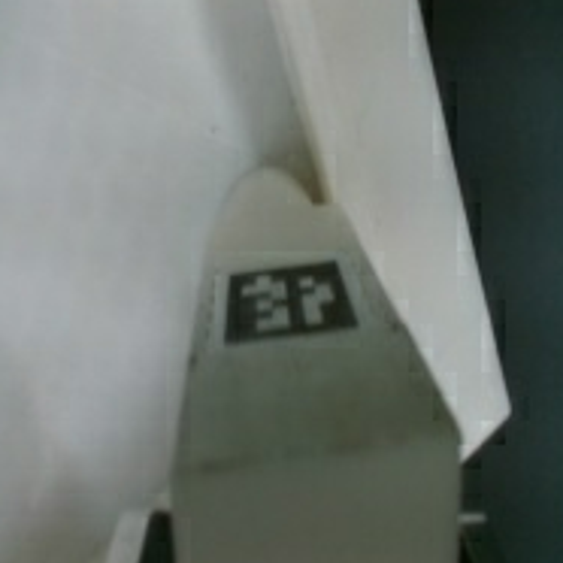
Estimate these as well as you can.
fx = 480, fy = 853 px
The 3D distance between the point at x=89, y=10 and the point at x=134, y=346 comes to 0.05 metres.
By my estimate, the point at x=525, y=334 is 0.16 metres from the camera.
Comparing the point at x=343, y=34 with the point at x=134, y=346, the nearer to the camera is the point at x=343, y=34.
The camera is separated from the point at x=440, y=373 by 0.13 metres.
